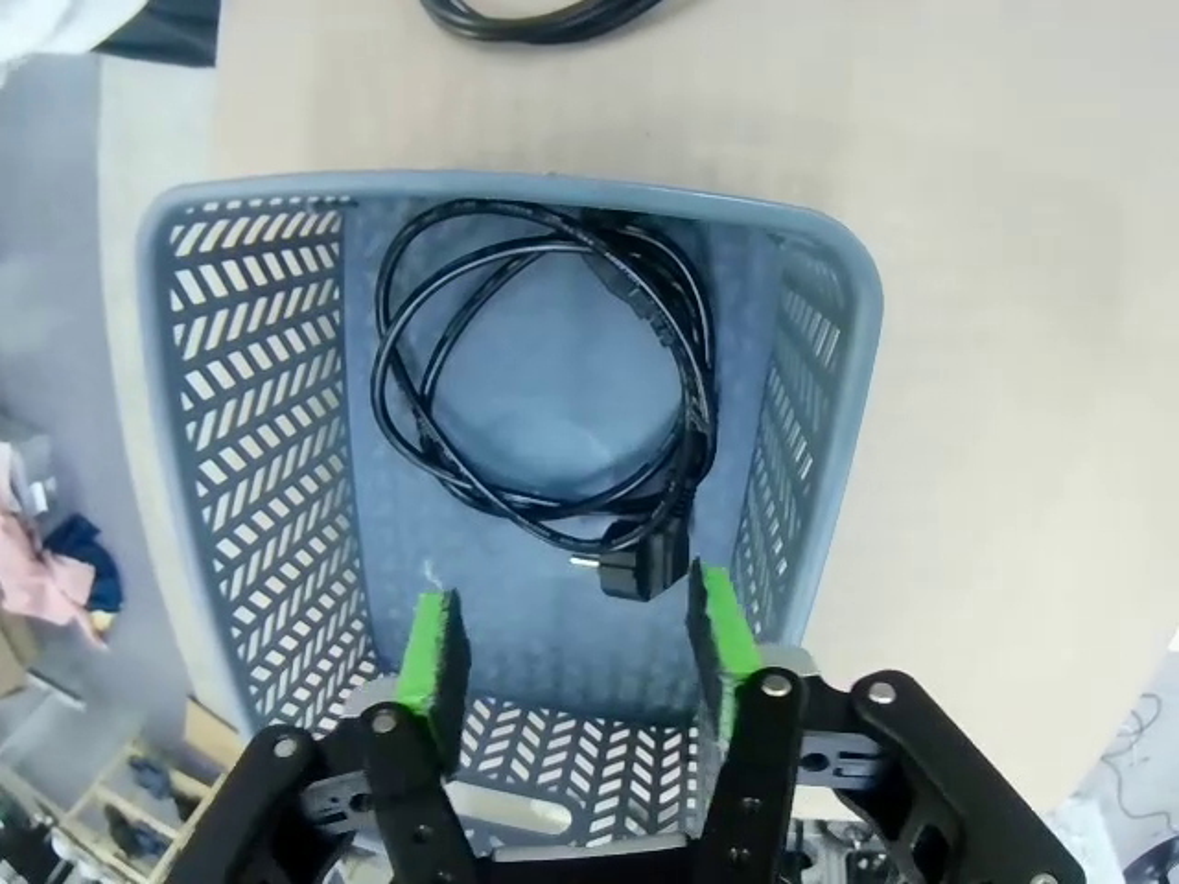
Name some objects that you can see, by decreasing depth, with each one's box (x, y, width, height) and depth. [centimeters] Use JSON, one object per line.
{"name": "dark blue cloth", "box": [127, 757, 46, 42], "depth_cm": 212.9}
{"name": "dark blue cloth", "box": [44, 514, 79, 99], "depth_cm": 176.7}
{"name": "pink cloth", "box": [0, 442, 101, 199], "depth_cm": 168.8}
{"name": "blue plastic basket", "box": [142, 173, 739, 670], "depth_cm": 31.5}
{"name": "black power cable", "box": [370, 199, 347, 390], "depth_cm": 31.3}

